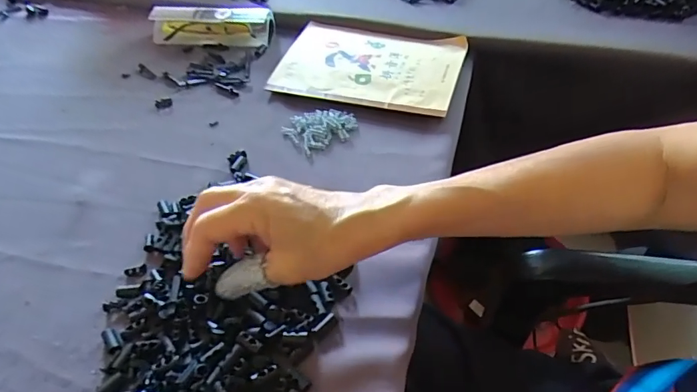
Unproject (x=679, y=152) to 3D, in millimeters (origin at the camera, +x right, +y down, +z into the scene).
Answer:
(220, -29, 287)

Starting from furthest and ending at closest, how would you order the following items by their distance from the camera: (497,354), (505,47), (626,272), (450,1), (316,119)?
(450,1) > (505,47) > (316,119) > (497,354) > (626,272)

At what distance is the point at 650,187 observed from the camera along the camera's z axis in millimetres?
296

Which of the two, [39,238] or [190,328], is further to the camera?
[39,238]

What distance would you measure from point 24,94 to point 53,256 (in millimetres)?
276

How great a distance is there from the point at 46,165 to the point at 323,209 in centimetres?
36.1

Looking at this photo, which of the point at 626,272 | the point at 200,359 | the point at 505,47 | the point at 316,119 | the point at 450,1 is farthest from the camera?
the point at 450,1

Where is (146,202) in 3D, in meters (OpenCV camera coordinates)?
(-0.187, 0.006, 0.447)

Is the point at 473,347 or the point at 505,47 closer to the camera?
the point at 473,347

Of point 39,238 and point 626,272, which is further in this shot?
point 39,238

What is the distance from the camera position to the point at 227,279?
30.8cm

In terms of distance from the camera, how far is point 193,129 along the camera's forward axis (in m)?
0.514

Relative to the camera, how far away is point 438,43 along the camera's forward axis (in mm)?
564

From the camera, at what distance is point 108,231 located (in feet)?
1.411

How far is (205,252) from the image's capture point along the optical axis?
0.956 feet

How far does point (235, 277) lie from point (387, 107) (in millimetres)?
266

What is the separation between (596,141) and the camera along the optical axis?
0.318 metres

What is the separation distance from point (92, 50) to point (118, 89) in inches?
4.54

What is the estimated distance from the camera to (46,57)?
640 mm

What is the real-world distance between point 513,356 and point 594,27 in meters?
0.429

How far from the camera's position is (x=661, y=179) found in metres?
0.294

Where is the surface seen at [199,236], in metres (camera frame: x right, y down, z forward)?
(-0.089, 0.025, 0.287)

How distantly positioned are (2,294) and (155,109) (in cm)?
23.6
